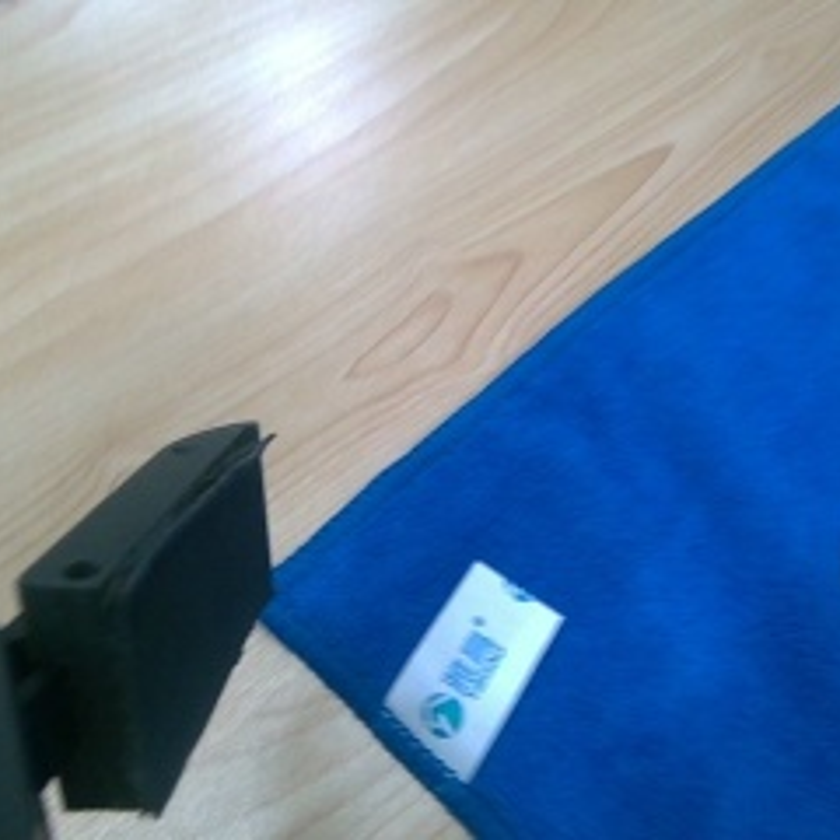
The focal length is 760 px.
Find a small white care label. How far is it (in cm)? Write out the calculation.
Position in the image: (453, 698)
Endpoints: (424, 745), (518, 589)
Apparent span = √((518 - 424)² + (745 - 589)²) = 182 px
Real span ≈ 3.5 cm
Distance from the camera = focal length · real span / apparent span = 760 · 3.5 / 182 = 14.6 cm
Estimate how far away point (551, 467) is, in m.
0.17
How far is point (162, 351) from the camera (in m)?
0.18
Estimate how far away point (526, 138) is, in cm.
23.7
